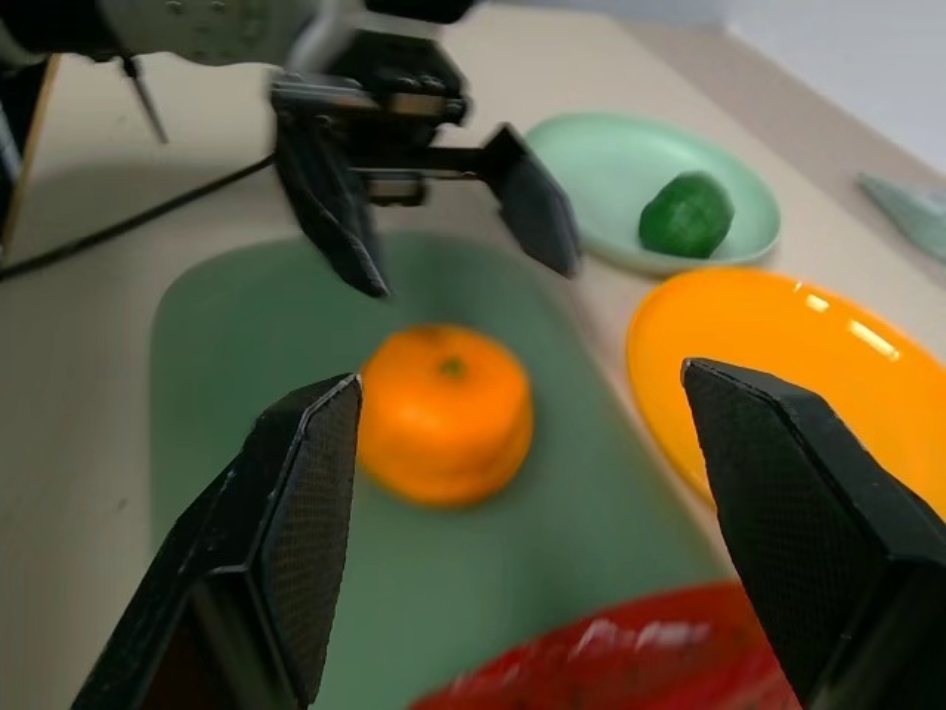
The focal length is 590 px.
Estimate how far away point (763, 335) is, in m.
0.344
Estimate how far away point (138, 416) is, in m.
0.244
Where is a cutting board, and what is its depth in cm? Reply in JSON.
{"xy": [526, 585], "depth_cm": 22.1}
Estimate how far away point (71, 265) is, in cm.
29.5
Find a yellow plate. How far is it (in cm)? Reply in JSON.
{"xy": [790, 329], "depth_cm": 35.0}
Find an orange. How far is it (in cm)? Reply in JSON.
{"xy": [445, 437], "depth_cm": 20.0}
